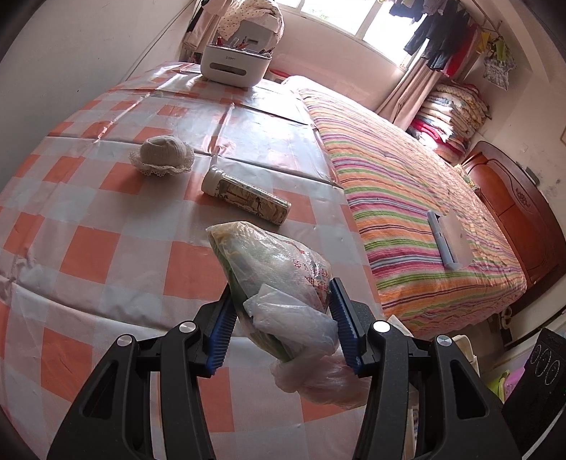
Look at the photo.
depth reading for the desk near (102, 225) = 171 mm
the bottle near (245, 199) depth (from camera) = 240 mm
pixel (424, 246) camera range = 365 mm
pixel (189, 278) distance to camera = 180 mm
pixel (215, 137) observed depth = 338 mm
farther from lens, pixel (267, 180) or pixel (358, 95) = Pixel (358, 95)
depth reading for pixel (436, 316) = 362 mm
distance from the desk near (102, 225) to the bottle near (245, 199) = 162 mm
